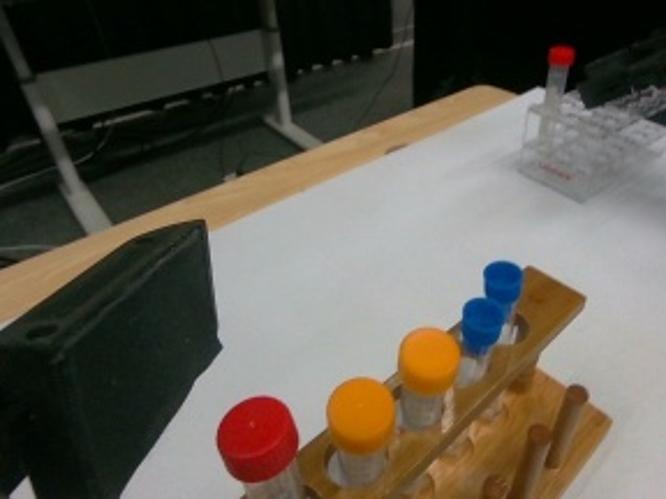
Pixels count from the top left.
Tell me how long the blue cap at (482,322) is, end to end. In m, please. Approximately 0.020 meters.
Depth to the orange-capped tube at (428,349), please. In m, please. Approximately 0.169 meters.
I'm about to grab the blue cap at (482,322). How wide is it in m? Approximately 0.014 meters.
How far should the jaws open to grab the orange-capped tube at (428,349) in m? Approximately 0.017 meters.
dist the orange-capped tube at (428,349) to the red cap at (257,440) in m? Approximately 0.061 meters.
